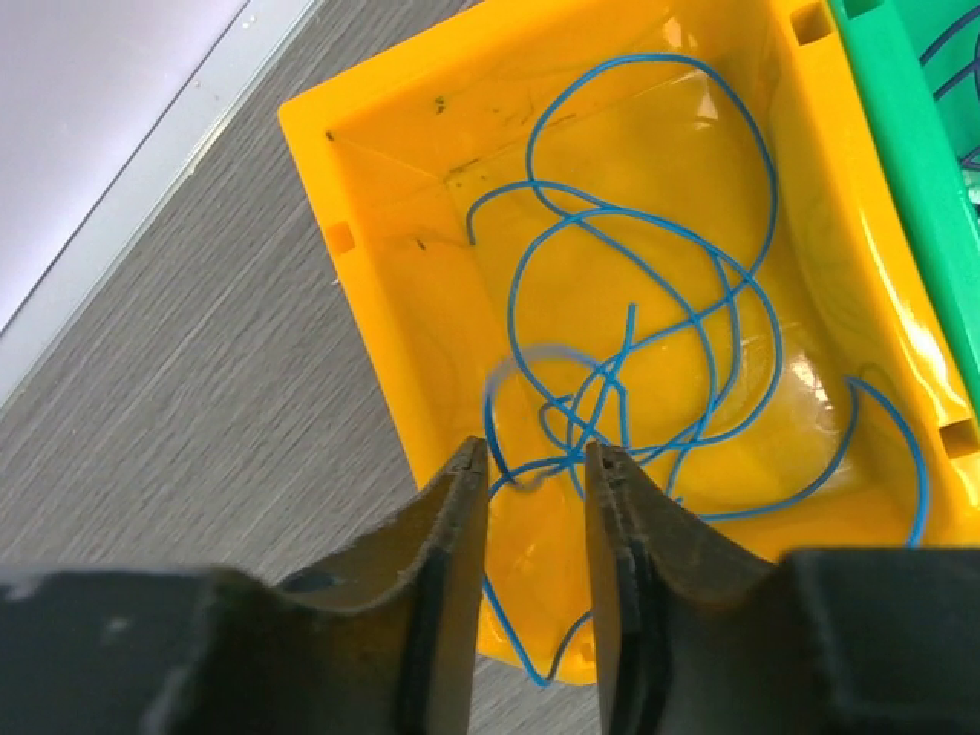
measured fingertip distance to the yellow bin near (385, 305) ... 51mm
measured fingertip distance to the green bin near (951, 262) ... 91mm
